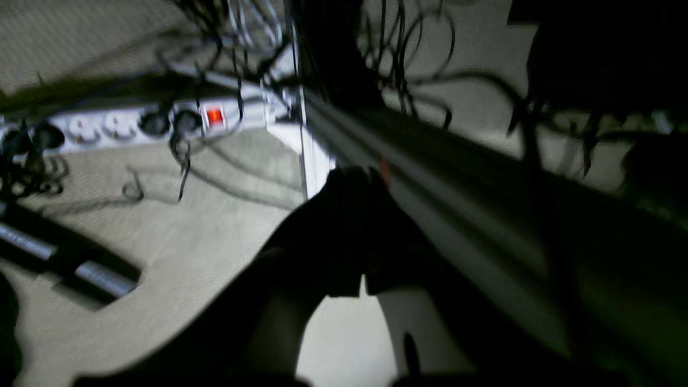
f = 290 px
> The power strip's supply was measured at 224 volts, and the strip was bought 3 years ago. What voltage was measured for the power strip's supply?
The power strip's supply was measured at 224 volts.
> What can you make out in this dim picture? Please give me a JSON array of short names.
["power strip", "plugs", "tangled cables", "red switch", "dark gripper", "dark bar with pale panels", "light-coloured floor"]
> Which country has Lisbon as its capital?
Lisbon is the capital of Portugal.
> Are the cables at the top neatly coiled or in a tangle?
In a tangle
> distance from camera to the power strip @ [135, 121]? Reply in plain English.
I'd say 17.5 inches.
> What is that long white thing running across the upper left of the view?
It is a power strip with several sockets and some plugs in it.
